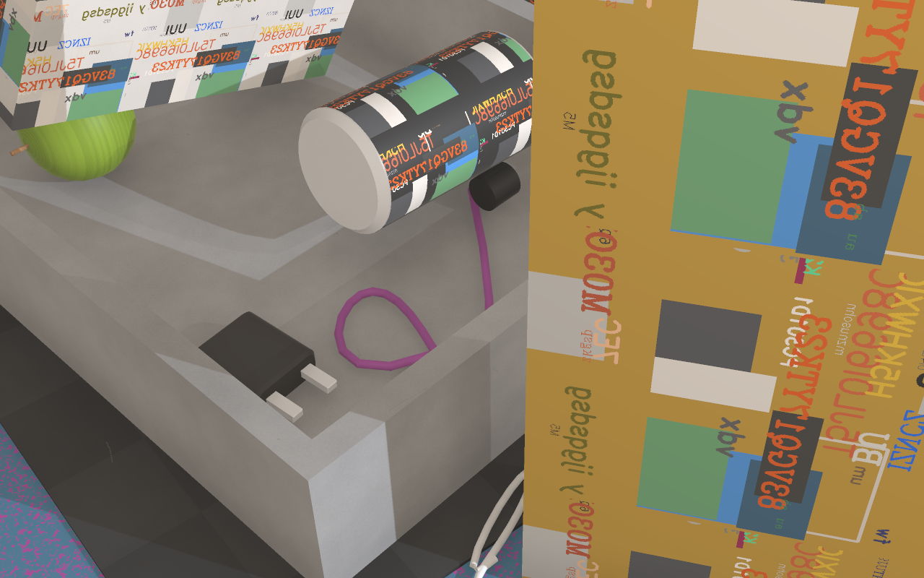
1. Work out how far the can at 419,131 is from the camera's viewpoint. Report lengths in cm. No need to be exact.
about 59 cm
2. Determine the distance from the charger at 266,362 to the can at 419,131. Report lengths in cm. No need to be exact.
about 13 cm
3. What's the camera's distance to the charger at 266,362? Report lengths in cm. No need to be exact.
about 57 cm
